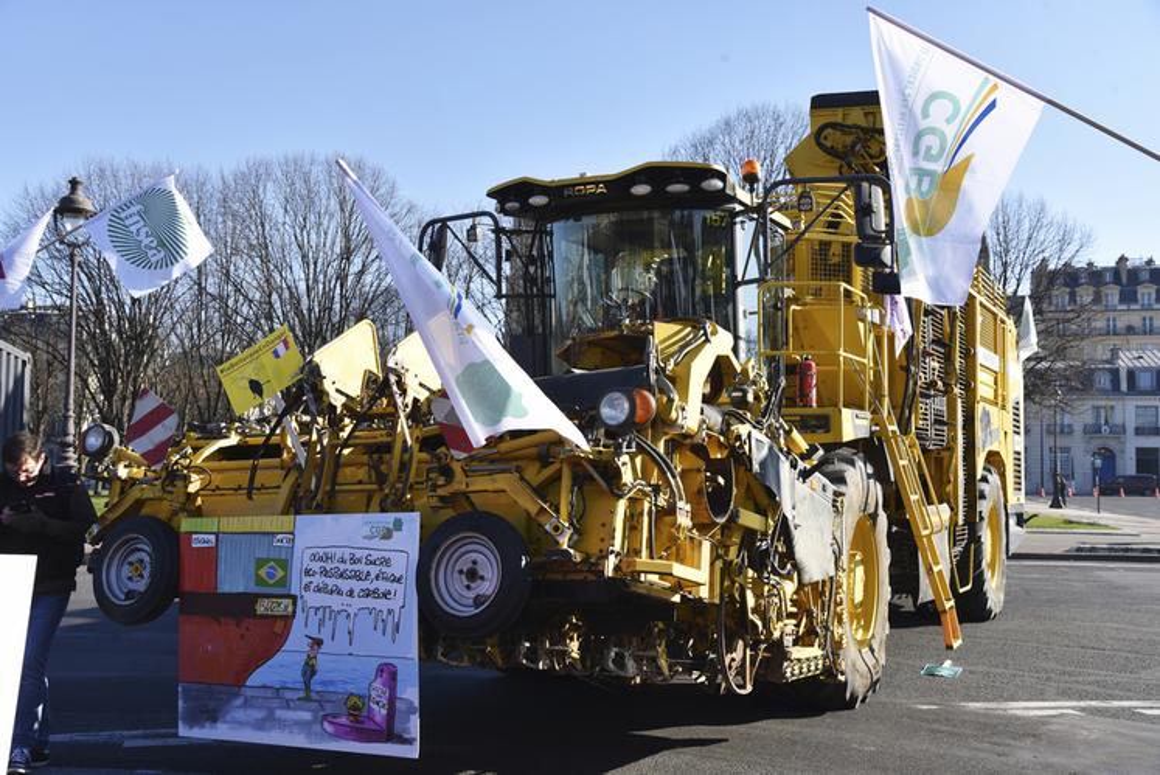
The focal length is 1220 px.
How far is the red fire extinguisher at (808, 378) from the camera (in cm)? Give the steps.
Edge pixels: (807, 355), (807, 407)
True size ~ 35.9 cm
Size in pixels = 407 - 355 = 52 px
Distance from the camera = focal length * true size / size in pixels = 1220 * 35.9 / 52 = 842.3 cm
